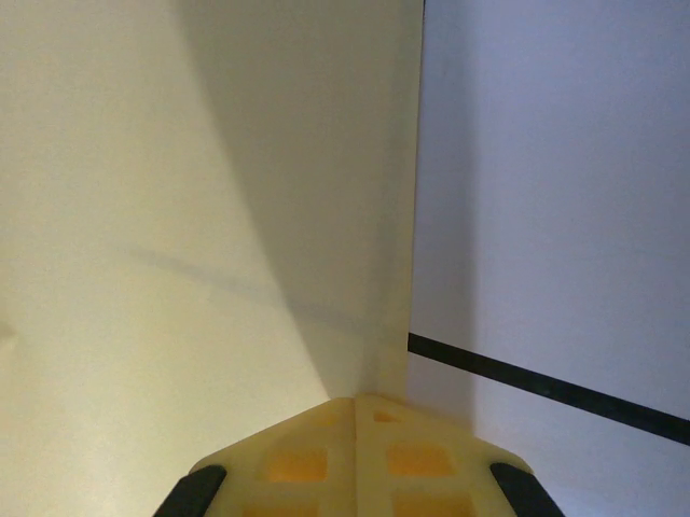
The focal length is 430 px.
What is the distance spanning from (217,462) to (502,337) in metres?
0.05

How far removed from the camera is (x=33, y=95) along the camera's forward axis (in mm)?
138

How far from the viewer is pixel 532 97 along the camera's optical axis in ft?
0.21

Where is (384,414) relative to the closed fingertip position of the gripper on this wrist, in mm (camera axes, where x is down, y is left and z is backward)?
(-6, -5, 12)

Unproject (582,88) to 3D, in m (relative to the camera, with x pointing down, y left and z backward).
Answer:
(-0.025, -0.035, -0.061)

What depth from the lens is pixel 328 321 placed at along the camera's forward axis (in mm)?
94

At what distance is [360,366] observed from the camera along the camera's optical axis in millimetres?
91

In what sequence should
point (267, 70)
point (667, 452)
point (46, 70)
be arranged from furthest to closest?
point (46, 70) → point (267, 70) → point (667, 452)

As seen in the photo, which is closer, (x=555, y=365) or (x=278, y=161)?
(x=555, y=365)

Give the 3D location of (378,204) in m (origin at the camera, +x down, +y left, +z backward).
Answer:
(-0.011, -0.007, -0.082)

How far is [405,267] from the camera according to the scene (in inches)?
3.20

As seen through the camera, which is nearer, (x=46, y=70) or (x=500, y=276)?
(x=500, y=276)

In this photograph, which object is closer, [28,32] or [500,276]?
[500,276]

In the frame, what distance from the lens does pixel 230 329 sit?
111 mm

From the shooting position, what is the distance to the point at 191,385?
0.409 ft

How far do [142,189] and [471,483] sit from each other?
0.11m

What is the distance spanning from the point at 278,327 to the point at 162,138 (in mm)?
58

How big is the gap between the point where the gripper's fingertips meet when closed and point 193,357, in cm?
5.4

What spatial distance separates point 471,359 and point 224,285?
0.207 feet

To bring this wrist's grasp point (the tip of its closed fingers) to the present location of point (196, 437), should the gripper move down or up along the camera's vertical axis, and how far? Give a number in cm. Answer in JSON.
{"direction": "down", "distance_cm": 1.9}

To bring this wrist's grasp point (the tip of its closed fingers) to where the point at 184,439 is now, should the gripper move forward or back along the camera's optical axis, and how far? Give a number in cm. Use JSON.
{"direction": "forward", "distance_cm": 4.0}

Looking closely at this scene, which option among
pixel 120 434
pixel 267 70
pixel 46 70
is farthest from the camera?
pixel 120 434

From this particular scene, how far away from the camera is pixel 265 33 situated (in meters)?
0.09

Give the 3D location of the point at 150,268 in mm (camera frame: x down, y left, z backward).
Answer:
(2, 57, -124)

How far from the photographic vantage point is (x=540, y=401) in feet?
0.24

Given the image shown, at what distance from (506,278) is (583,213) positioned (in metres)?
0.02
